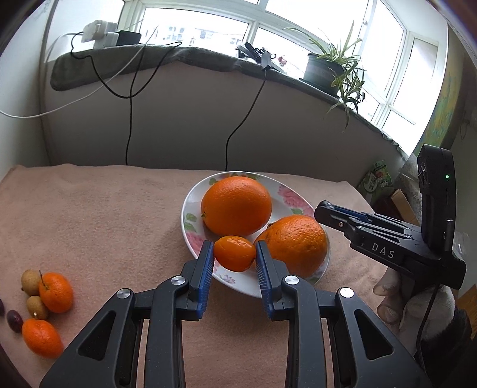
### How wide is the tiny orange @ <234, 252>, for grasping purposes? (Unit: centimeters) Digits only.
2.7

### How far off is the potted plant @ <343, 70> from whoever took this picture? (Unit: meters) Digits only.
0.313

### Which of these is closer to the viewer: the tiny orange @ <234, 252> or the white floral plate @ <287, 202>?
tiny orange

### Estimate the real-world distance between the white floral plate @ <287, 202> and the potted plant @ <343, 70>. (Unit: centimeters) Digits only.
38.4

